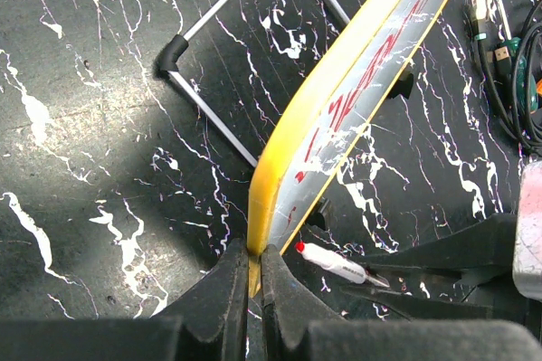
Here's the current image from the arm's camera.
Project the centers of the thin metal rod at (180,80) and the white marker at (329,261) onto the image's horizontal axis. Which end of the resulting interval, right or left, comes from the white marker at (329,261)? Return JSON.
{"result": "right"}

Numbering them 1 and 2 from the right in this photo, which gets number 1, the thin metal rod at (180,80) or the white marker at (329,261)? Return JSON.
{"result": "the white marker"}

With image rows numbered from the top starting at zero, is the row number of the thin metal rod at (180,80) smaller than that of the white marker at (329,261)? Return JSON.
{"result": "yes"}

